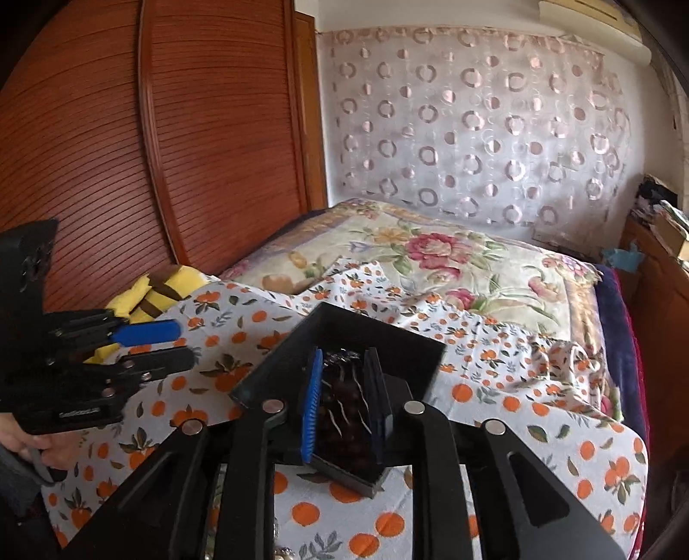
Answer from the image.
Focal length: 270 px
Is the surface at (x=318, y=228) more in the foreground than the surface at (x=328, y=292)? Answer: No
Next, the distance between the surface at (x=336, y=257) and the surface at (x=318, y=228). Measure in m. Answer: About 0.222 m apart.
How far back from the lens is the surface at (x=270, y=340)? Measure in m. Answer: Its depth is about 0.300 m.
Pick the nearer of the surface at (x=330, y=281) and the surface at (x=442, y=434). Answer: I'd say the surface at (x=442, y=434).
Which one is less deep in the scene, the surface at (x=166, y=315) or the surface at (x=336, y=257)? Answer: Pretty sure it's the surface at (x=166, y=315).
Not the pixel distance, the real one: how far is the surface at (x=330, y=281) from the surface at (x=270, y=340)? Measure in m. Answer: It's about 0.479 m.
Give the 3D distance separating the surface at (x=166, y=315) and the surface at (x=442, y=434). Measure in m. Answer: Just about 0.419 m.
